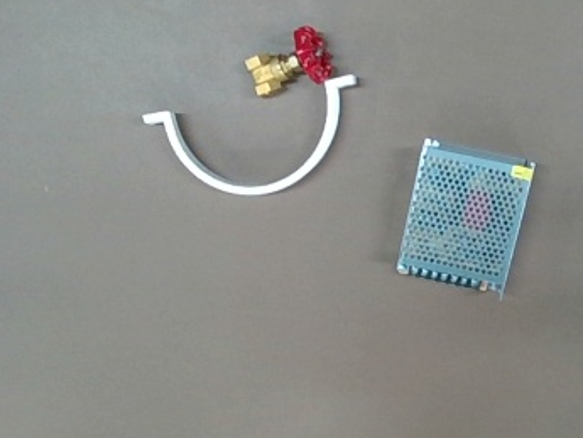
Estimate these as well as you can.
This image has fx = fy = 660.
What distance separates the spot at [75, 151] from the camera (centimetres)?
66.7
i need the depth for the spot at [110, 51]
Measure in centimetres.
64.6
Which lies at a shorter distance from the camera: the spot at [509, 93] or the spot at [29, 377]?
spot at [509, 93]
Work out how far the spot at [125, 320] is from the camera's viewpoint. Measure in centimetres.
68.6
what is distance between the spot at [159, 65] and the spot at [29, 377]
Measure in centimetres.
35.1
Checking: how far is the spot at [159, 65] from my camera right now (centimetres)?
64.0
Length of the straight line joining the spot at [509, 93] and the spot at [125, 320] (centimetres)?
43.8
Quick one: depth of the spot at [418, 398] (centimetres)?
64.7
